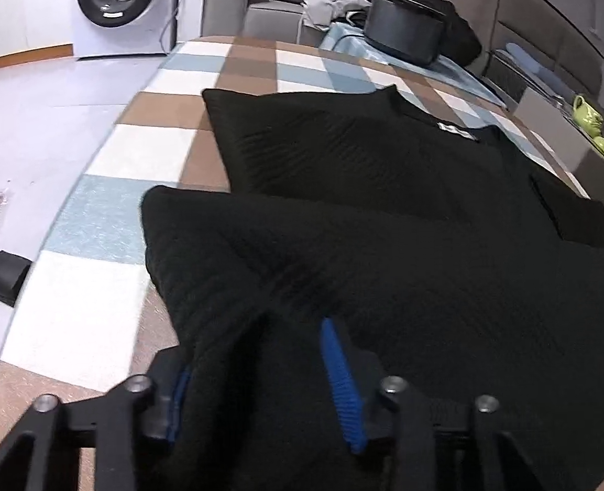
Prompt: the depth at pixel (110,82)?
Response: About 1.287 m.

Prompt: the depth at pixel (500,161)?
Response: About 0.313 m.

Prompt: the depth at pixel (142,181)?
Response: About 0.181 m.

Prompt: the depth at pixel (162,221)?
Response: About 0.135 m.

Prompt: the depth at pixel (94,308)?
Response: About 0.123 m.

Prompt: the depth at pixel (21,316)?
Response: About 0.107 m.

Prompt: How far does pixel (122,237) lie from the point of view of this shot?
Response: About 0.151 m.

